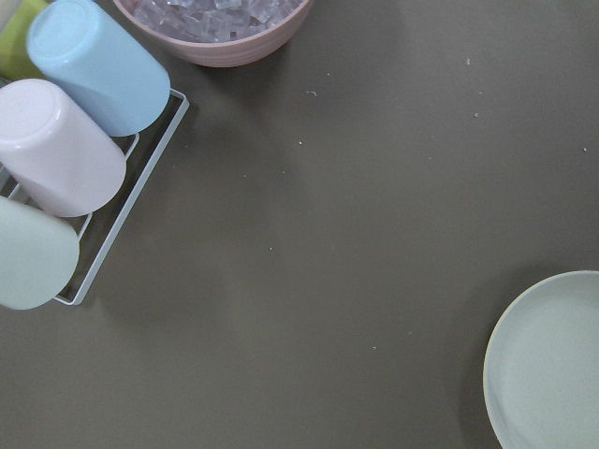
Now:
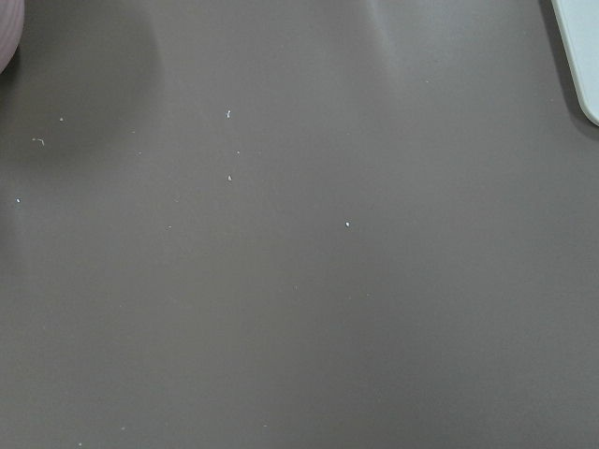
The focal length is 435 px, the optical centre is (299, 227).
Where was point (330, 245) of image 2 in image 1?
[573, 169]
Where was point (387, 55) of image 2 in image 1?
out of view
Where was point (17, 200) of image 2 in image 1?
[299, 142]
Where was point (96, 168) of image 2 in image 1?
[362, 113]
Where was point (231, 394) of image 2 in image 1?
[502, 301]
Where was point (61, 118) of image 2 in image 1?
[328, 73]
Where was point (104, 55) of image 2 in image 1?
[357, 20]
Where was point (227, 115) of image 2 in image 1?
[468, 63]
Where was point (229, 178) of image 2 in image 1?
[476, 115]
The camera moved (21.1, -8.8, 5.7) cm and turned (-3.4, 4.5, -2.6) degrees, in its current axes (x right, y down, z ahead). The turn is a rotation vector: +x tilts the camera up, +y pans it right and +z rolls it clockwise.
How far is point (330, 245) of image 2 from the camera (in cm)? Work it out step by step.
In image 1: (573, 169)
Lens distortion: small
Corrected for the turn = (573, 169) rotated by (3.4, -4.5, 2.6) degrees = (532, 157)
Shift in x = 532 − 330 = 202 px
Pixels from centre = 532 − 299 = 233 px
Depth = (focal length × move right − pixels from centre × move ahead) / shift = (435 × 21.1 − 233 × 5.7) / 202 = (9178.5 − 1328.1) / 202 = 7850.4 / 202 = 38.9 cm
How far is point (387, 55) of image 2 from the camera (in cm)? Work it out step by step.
In image 1: out of view, so can't triangulate
Estimated depth ≈ 41.2 cm
